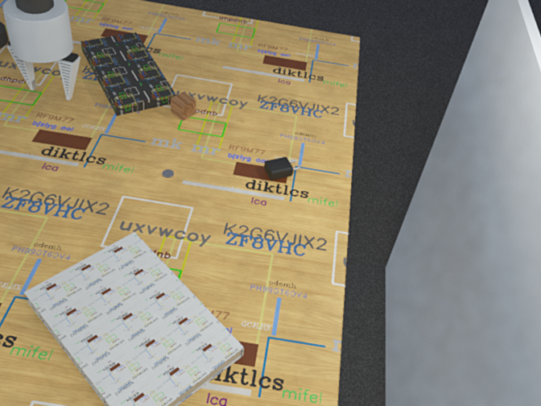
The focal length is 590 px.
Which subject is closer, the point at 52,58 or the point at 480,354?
the point at 52,58

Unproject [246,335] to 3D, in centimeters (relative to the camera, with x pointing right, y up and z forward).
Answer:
(-3.2, -18.0, 80.0)

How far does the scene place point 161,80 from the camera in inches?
44.69

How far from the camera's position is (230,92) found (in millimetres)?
1170

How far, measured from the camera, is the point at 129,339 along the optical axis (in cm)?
75.7

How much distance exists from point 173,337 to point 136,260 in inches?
5.41

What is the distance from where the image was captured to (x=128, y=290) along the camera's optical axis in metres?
0.807

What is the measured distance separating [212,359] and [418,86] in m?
2.248

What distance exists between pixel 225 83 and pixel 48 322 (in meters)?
0.610

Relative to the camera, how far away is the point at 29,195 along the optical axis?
937 millimetres

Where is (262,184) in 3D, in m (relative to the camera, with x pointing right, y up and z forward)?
(-0.013, 0.031, 1.001)

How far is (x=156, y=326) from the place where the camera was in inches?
30.43

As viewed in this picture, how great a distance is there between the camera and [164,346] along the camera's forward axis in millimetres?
754

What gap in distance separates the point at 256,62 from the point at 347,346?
92.1 cm

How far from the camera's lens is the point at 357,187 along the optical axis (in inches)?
87.54

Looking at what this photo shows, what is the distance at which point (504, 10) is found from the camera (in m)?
1.147

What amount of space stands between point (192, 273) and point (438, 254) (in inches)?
27.24

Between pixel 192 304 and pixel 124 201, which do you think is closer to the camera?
pixel 192 304

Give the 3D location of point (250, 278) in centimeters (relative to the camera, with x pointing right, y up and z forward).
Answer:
(-2.9, -11.1, 86.6)

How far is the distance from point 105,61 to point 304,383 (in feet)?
2.438

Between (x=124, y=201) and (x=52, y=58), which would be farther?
(x=124, y=201)
